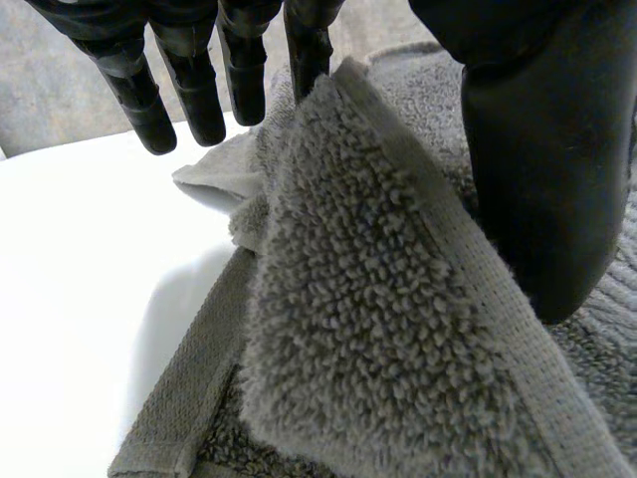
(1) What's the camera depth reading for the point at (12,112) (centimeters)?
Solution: The point at (12,112) sits about 60.8 centimeters away.
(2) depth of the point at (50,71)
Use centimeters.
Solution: The depth is 59.4 centimeters.
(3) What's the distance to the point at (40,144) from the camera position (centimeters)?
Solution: Around 63.7 centimeters.
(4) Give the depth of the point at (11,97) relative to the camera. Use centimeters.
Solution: The camera is 59.9 centimeters from the point at (11,97).
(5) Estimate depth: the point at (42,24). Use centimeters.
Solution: 56.7 centimeters from the camera.
